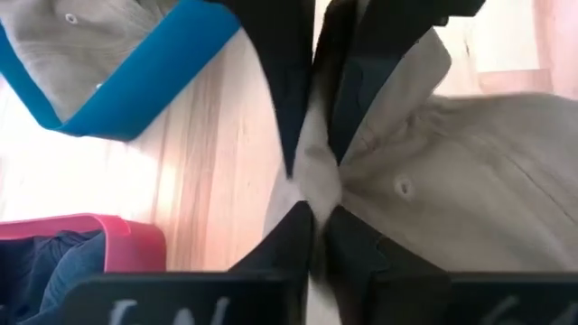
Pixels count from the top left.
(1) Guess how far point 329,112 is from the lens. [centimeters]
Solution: 11.0 centimeters
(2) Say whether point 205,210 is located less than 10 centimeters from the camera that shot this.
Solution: No
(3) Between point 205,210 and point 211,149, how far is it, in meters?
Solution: 0.052 meters
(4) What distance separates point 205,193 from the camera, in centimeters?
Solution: 24.2 centimeters
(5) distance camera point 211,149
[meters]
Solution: 0.249 meters
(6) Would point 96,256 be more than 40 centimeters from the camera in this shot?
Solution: No
